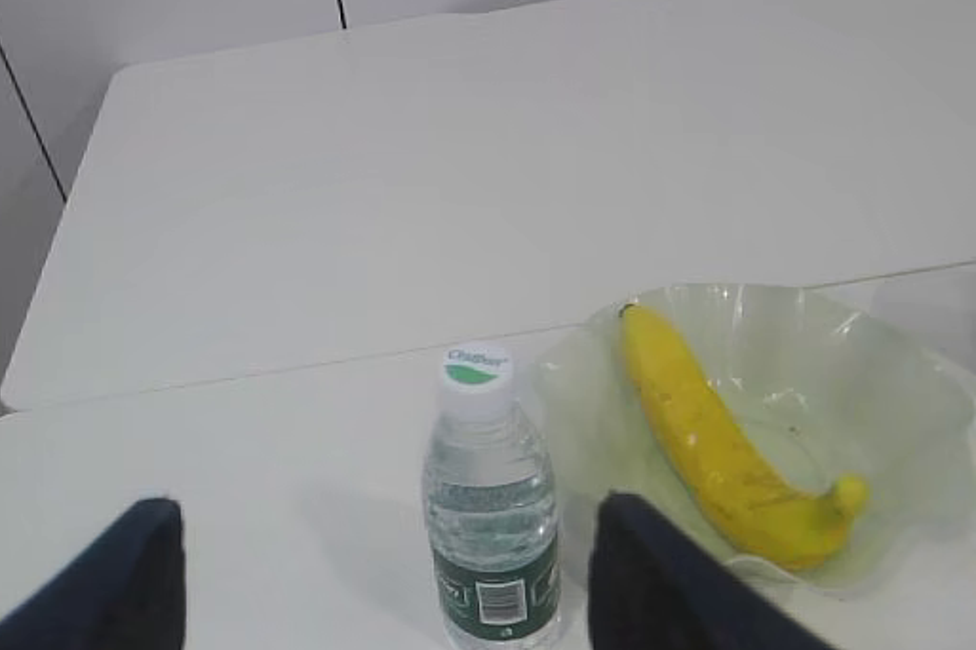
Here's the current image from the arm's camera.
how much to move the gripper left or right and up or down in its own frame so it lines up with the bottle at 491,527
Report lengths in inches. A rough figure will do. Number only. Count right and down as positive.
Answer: [+2, +6]
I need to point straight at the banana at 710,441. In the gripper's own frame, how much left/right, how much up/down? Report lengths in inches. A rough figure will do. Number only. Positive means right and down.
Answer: [+7, +7]
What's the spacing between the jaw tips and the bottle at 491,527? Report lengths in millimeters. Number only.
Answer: 279
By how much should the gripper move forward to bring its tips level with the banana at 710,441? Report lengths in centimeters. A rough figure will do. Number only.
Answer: 34
